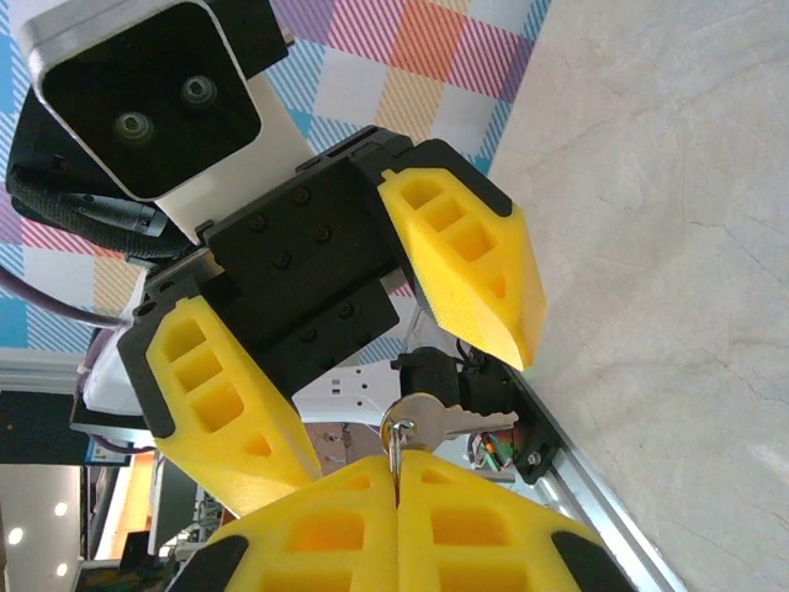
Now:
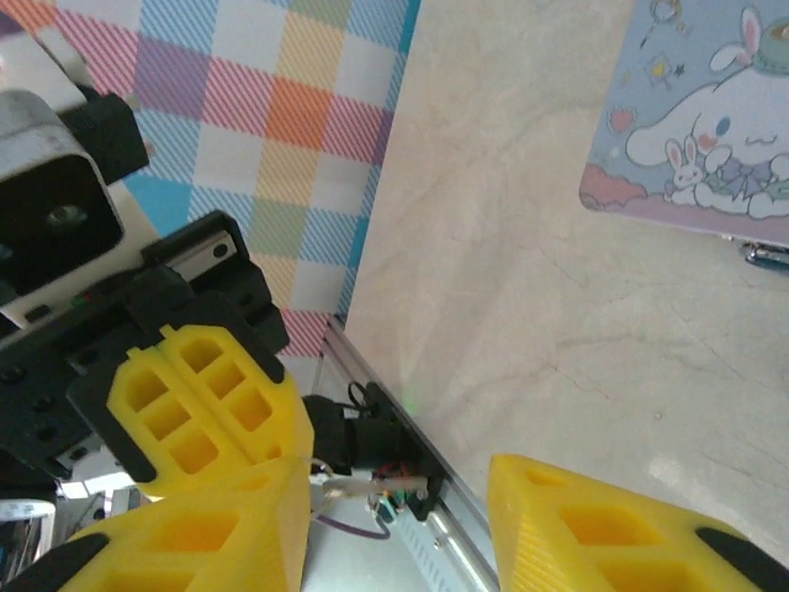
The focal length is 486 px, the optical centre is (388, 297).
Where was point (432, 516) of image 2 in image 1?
[541, 481]
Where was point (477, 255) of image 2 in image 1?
[633, 223]
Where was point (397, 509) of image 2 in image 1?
[501, 467]
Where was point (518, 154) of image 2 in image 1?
[709, 111]
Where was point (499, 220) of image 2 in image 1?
[670, 186]
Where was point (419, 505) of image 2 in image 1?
[529, 468]
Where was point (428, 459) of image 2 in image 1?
[543, 426]
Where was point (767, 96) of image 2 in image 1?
out of view
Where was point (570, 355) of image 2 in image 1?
[748, 355]
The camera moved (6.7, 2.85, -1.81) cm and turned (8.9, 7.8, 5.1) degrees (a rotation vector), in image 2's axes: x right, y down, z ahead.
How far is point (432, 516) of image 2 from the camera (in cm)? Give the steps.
Match in image 1: (541, 481)
Lens distortion: small
Corrected for the turn = (541, 481) rotated by (-8.9, -7.8, -5.1) degrees = (499, 552)
Shift in x = 499 - 432 = 67 px
Pixels from centre = 499 - 388 = 111 px
Depth = (focal length × move right - pixels from centre × move ahead) / shift = (486 × 6.7 - 111 × (-1.81)) / 67 = (3256.2 - (-200.91)) / 67 = 3457.11 / 67 = 51.6 cm
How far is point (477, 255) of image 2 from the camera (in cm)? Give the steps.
Match in image 1: (633, 223)
Lens distortion: small
Corrected for the turn = (633, 223) rotated by (-8.9, -7.8, -5.1) degrees = (549, 284)
Shift in x = 549 - 477 = 72 px
Pixels from centre = 549 - 388 = 161 px
Depth = (focal length × move right - pixels from centre × move ahead) / shift = (486 × 6.7 - 161 × (-1.81)) / 72 = (3256.2 - (-291.41)) / 72 = 3547.61 / 72 = 49.3 cm
